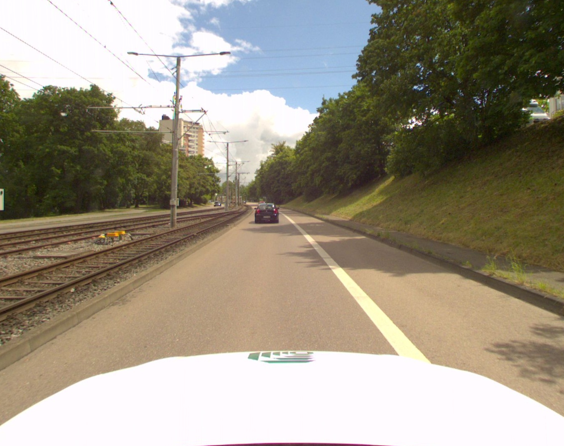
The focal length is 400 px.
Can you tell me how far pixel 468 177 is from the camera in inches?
790

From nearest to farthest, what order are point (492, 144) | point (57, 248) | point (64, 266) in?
point (64, 266)
point (57, 248)
point (492, 144)

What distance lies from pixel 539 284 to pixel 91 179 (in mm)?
54319

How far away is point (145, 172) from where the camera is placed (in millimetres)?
77734

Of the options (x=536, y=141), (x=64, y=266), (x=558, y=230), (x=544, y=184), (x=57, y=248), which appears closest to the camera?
(x=558, y=230)

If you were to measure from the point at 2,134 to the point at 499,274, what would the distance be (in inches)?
2600

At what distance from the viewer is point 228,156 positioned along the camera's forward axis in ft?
206

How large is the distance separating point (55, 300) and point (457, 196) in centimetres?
1561

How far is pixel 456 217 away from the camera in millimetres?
14159

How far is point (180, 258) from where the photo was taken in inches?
422

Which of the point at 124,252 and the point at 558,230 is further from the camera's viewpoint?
the point at 124,252

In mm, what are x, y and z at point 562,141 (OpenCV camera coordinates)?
(11165, -3237, 16032)

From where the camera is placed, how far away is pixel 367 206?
3024 cm

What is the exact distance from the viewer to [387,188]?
3494 centimetres

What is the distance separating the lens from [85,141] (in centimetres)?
5613

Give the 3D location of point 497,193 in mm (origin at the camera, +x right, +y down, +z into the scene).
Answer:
(7456, -1046, 13996)

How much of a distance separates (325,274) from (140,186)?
7215 cm

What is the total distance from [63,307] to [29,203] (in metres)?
71.1

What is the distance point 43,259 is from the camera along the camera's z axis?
10819 mm

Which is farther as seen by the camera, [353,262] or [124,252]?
[124,252]

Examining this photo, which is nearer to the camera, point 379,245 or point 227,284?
point 227,284

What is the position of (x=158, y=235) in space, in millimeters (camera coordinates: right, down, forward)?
(-6048, 538, 19603)

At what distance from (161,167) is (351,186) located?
35931mm
